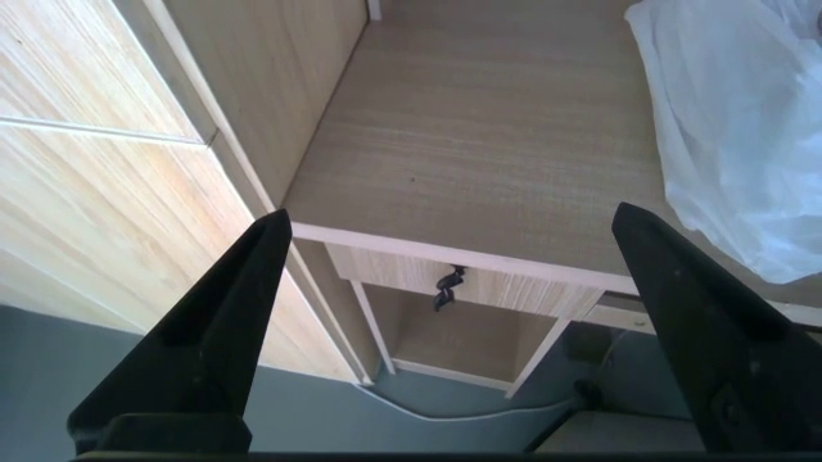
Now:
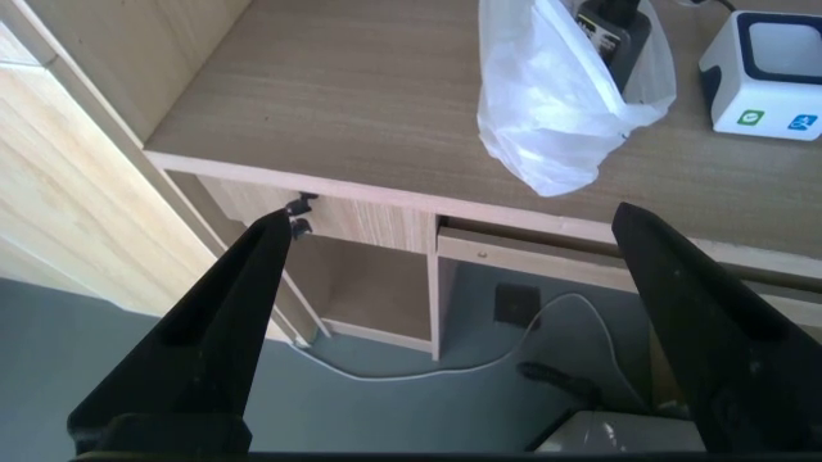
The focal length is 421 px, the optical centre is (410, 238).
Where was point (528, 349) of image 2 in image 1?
[604, 385]
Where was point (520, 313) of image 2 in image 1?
[593, 347]
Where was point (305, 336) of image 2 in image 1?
[369, 375]
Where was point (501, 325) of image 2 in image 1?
[576, 364]
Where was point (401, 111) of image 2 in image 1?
[564, 170]
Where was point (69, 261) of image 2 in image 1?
[135, 308]
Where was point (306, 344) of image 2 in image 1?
[370, 382]
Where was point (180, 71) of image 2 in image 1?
[307, 124]
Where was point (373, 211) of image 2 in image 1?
[530, 282]
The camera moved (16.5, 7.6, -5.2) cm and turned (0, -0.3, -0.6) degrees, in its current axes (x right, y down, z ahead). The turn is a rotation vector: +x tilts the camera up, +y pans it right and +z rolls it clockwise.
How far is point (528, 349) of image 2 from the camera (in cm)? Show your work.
Match in image 1: (604, 385)
Lens distortion: small
Corrected for the turn = (604, 385) rotated by (0, 0.3, 0.6) degrees = (605, 387)
Parallax in x = 605 − 528 = 77 px
Pixels from centre = 605 − 410 = 195 px
Depth = (focal length × move right − pixels from centre × move ahead) ÷ parallax = (421 × 16.5 − 195 × (-5.2)) ÷ 77 = (6946.5 − (-1014)) ÷ 77 = 7960.5 ÷ 77 = 103.4 cm
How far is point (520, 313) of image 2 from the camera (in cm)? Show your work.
Match in image 1: (593, 347)
Lens distortion: small
Corrected for the turn = (593, 347) rotated by (0, 0.3, 0.6) degrees = (594, 349)
Parallax in x = 594 − 520 = 74 px
Pixels from centre = 594 − 410 = 184 px
Depth = (focal length × move right − pixels from centre × move ahead) ÷ parallax = (421 × 16.5 − 184 × (-5.2)) ÷ 74 = (6946.5 − (-956.8)) ÷ 74 = 7903.3 ÷ 74 = 106.8 cm
